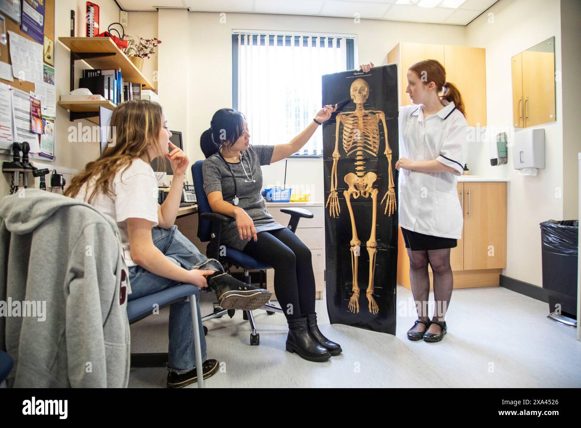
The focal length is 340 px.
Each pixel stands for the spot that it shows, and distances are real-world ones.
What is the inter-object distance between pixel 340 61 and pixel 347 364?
10.1ft

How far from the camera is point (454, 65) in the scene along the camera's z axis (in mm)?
3365

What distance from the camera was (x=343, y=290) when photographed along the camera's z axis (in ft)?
7.04

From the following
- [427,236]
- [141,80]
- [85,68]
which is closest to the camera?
[427,236]

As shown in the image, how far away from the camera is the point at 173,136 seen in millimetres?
3025

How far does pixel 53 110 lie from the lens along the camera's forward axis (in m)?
2.04

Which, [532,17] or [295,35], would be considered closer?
[532,17]

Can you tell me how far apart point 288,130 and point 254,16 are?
1.19 m

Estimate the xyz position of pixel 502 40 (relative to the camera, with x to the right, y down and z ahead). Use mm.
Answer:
(2019, -1648, 3209)

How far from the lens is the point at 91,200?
3.68ft

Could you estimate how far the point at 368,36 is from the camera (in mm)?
3590

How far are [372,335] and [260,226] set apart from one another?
0.97m

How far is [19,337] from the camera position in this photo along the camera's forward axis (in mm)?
856

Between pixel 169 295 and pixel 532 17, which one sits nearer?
pixel 169 295

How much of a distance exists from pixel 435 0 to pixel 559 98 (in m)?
1.47

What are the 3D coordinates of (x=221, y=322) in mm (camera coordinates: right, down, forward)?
(-486, 755, 2354)

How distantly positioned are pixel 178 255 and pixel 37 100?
1336 millimetres

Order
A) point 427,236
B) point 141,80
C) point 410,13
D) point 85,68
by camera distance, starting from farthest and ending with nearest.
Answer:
1. point 410,13
2. point 141,80
3. point 85,68
4. point 427,236

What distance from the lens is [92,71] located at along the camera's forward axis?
236 cm

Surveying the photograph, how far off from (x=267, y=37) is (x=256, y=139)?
1041mm

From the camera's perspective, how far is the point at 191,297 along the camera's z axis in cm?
119

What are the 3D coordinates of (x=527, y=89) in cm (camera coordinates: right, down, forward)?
(204, -107, 290)

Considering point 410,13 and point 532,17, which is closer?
point 532,17
